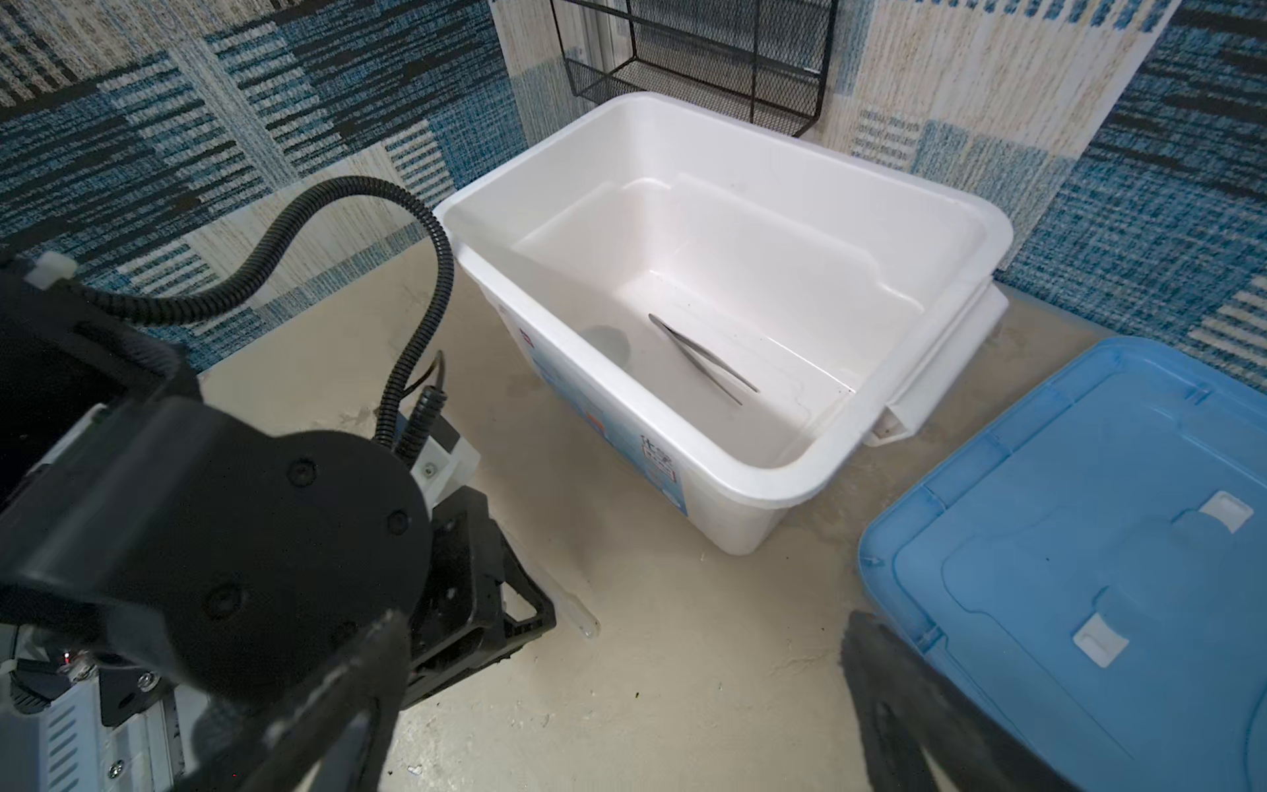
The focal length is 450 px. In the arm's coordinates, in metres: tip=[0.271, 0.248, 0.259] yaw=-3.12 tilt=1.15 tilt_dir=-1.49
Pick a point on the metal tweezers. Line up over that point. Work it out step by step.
Metal tweezers: pixel (703, 362)
Going straight down, the gripper lands at: (670, 729)
Error right in the picture ~ 0.051 m
Error up in the picture ~ 0.274 m
Picture right, in the arm's axes = (cos(yaw), sin(yaw)) = (cos(-3.12), sin(-3.12)) = (-1.000, -0.022)
Picture up, in the arm's axes = (-sin(yaw), cos(yaw)) = (0.022, -1.000)
Move = error right * picture right + error up * picture up = 0.051 * (-1.000, -0.022) + 0.274 * (0.022, -1.000) = (-0.045, -0.275) m
Target = tip + move = (0.271, 0.248) + (-0.045, -0.275) = (0.226, -0.027) m
Distance to move = sqrt((-0.045)**2 + (-0.275)**2) = 0.279 m
Lined up before moving (within 0.02 m)? 0.279 >= 0.02, so no
